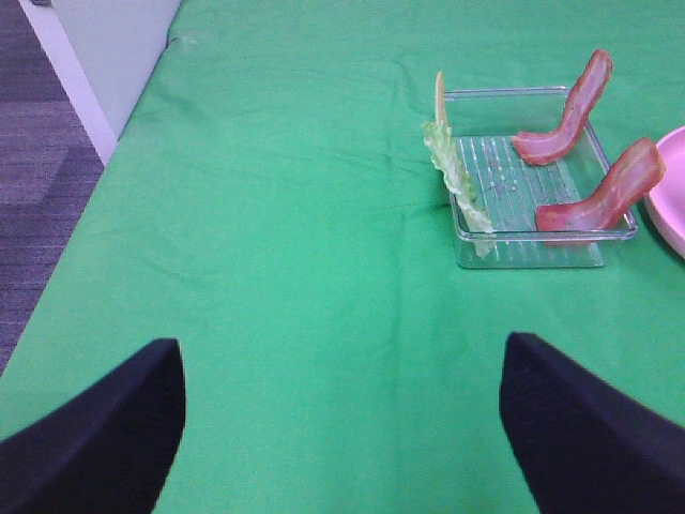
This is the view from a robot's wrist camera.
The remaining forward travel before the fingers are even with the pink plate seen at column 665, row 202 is 33.5 cm.
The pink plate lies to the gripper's right.
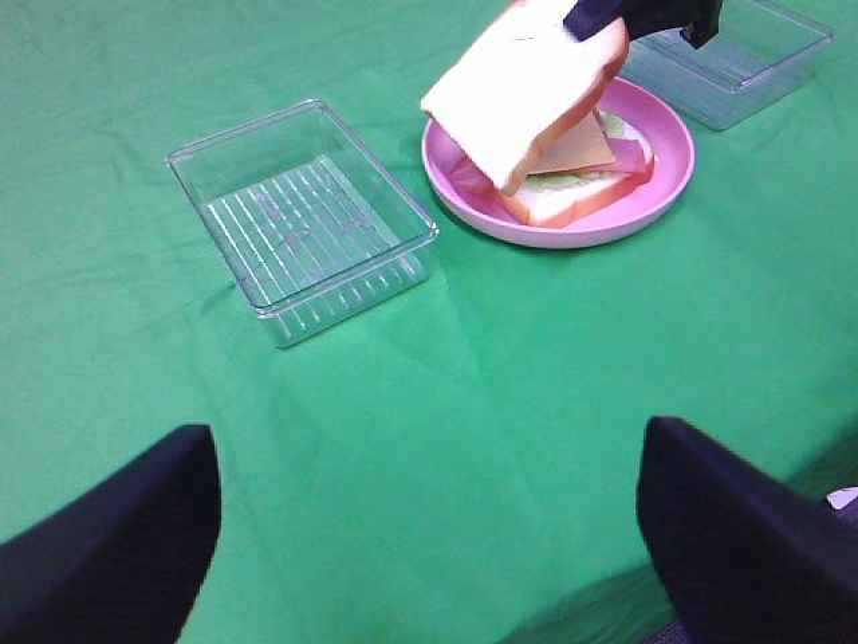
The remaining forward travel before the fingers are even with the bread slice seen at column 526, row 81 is 35.0 cm.
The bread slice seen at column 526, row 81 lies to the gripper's right.
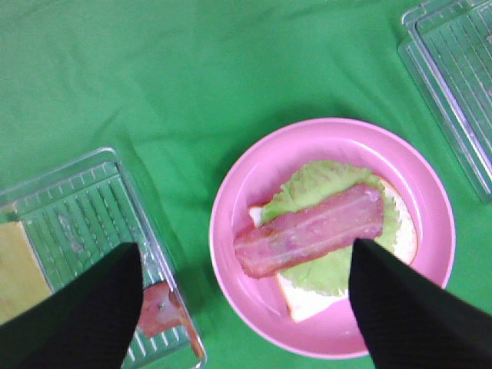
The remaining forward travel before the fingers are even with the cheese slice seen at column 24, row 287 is 17.1 cm.
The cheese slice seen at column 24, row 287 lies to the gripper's left.
